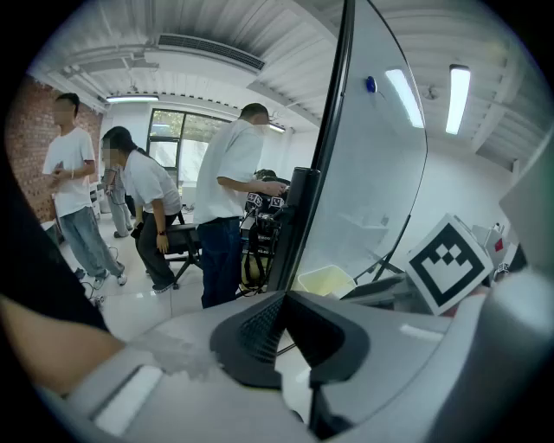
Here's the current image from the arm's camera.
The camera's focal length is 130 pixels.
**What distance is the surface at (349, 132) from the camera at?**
Approx. 0.164 m.

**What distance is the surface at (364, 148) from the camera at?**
Approx. 0.197 m.

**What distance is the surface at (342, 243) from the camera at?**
Approx. 0.287 m.

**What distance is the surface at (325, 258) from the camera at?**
Approx. 0.274 m.

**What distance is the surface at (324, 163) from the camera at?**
Approx. 0.157 m.

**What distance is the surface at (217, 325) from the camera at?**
Approx. 0.049 m.

